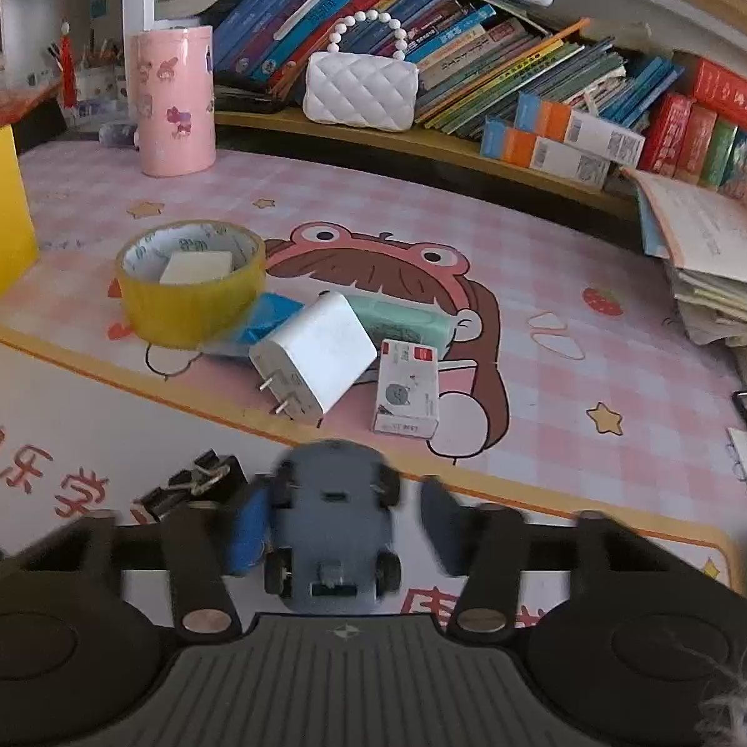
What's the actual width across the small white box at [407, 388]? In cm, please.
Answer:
3.0 cm or so.
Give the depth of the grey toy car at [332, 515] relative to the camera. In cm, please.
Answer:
Looks like 13.3 cm.
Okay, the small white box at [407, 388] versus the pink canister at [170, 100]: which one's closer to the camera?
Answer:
The small white box is nearer.
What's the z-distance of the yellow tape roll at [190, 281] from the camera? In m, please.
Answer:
0.255 m.
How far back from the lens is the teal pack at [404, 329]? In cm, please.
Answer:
It's about 25.4 cm away.
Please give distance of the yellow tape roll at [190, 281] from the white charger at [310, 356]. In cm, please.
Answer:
That's roughly 9.7 cm.
